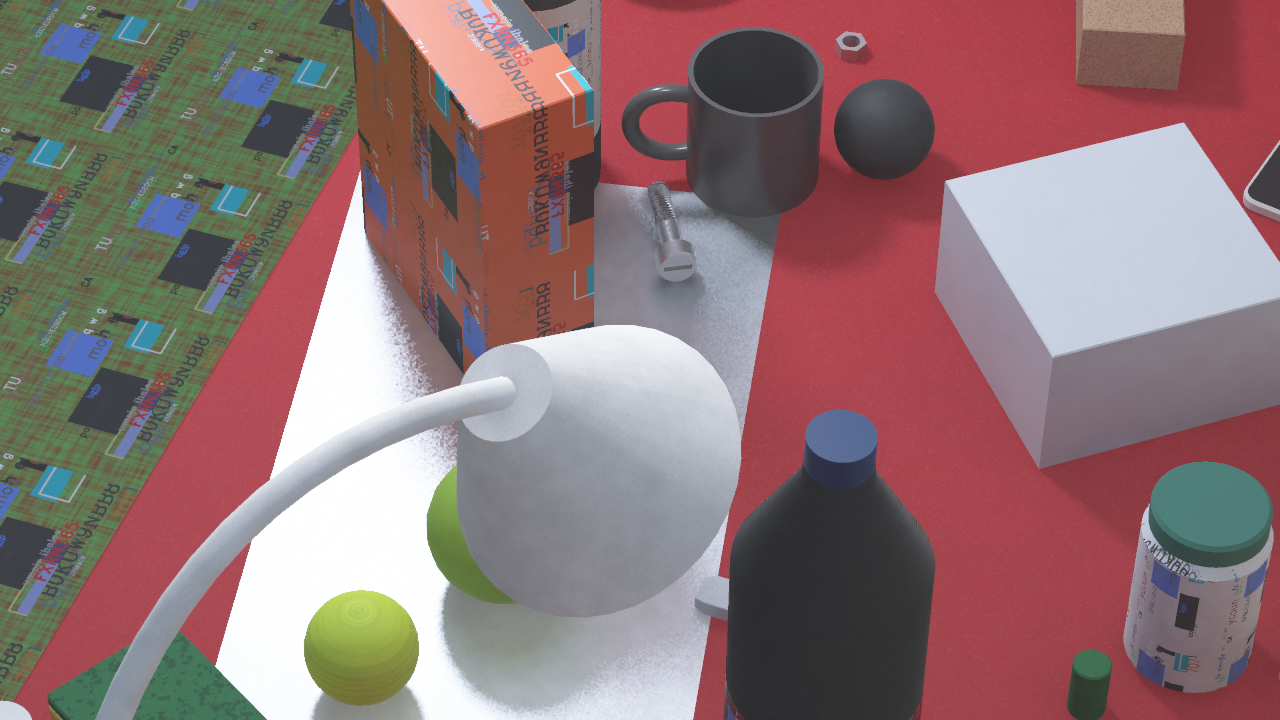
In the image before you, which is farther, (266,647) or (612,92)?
(612,92)

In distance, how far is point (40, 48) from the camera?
11.438ft

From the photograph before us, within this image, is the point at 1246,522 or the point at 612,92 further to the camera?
the point at 612,92

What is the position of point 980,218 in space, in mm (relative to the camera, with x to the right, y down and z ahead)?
(179, -75, 1939)

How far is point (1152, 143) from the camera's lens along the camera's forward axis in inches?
77.97

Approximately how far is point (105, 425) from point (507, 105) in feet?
4.564

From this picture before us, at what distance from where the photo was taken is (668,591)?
1.868 m

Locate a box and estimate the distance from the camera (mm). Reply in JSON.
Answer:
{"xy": [1111, 293], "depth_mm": 1900}

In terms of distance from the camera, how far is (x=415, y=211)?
1950 mm

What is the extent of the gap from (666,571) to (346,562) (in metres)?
0.456

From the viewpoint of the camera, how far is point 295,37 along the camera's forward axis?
3500mm

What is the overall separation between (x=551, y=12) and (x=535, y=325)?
169 mm

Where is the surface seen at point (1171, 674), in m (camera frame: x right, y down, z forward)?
(0.262, 0.155, 1.811)

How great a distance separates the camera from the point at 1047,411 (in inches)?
74.69

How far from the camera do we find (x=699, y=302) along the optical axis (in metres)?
2.013

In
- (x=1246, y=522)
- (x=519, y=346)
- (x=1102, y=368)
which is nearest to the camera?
(x=519, y=346)

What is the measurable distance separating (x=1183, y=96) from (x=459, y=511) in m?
0.778

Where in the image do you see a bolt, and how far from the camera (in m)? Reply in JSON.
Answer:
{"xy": [672, 247], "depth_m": 2.011}

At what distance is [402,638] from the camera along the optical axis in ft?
5.860
